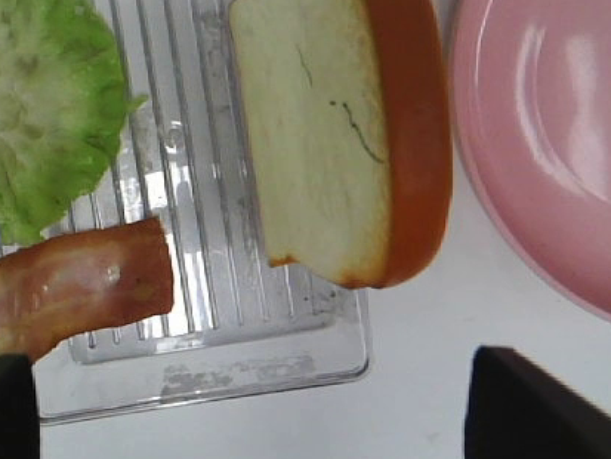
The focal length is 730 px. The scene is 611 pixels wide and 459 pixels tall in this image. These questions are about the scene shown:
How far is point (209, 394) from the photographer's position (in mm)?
297

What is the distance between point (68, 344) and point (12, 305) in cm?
5.7

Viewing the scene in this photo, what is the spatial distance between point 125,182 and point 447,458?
186 millimetres

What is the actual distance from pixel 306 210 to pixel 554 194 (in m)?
0.126

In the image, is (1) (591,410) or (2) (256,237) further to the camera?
(2) (256,237)

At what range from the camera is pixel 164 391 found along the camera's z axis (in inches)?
12.18

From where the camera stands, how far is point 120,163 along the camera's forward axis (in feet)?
1.003

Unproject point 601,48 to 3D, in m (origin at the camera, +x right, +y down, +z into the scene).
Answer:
(0.122, -0.075, 0.313)

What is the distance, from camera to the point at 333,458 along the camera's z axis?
0.329m

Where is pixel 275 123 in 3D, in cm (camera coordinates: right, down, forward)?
(-1.1, -3.8, 26.0)

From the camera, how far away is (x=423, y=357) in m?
0.327

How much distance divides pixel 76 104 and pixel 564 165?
20.5 cm

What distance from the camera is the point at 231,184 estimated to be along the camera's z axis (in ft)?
1.018

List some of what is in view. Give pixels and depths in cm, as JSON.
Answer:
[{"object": "lettuce", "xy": [9, 95], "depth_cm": 27.1}]

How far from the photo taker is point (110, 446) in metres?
0.320

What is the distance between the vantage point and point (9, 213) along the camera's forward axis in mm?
248

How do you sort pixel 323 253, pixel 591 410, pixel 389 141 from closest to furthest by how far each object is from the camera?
pixel 591 410 < pixel 389 141 < pixel 323 253

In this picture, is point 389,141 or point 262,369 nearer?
point 389,141
